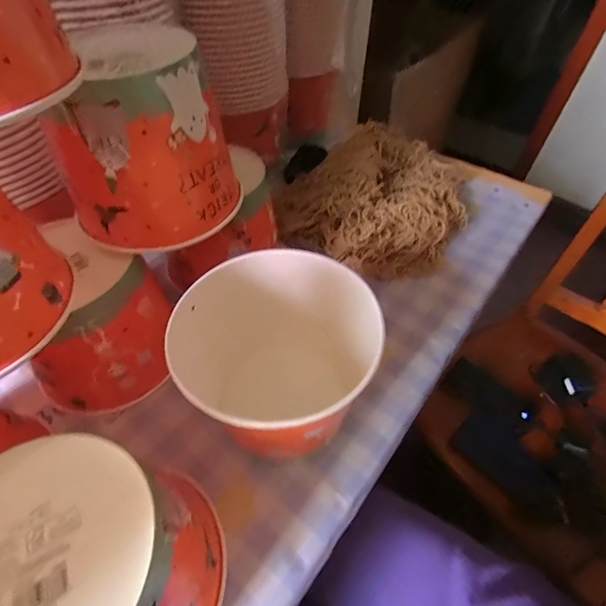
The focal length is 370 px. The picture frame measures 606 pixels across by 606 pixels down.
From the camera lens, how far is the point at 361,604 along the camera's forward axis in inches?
16.48

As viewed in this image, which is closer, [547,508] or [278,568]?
[278,568]

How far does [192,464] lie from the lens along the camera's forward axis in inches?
13.53

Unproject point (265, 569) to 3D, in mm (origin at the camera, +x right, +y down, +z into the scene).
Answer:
(-30, 214, 294)

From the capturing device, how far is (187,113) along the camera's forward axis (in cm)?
28.2

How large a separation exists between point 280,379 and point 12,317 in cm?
24.3

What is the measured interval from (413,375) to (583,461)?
441mm

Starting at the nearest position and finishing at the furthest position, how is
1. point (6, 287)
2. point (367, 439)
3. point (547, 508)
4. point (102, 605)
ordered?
1. point (102, 605)
2. point (6, 287)
3. point (367, 439)
4. point (547, 508)

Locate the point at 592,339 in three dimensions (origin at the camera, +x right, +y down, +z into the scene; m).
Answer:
(0.619, 0.077, 0.787)

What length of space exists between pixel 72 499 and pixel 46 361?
0.150 meters

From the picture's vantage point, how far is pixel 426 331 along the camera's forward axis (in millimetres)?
447

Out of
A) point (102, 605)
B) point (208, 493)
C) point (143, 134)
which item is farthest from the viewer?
point (208, 493)

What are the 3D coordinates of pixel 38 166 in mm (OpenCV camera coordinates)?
(-232, -120, 321)

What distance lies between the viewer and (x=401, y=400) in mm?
393

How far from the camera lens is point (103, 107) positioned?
0.818 ft

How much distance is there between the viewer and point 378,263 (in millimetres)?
490

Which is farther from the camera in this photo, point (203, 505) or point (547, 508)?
point (547, 508)

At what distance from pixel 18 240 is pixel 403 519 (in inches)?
19.27

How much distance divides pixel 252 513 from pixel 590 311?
81.7 cm

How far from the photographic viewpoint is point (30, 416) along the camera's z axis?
0.375 meters

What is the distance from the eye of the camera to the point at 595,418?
659 mm

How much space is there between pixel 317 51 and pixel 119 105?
18.59 inches

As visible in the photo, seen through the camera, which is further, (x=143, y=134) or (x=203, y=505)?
(x=203, y=505)
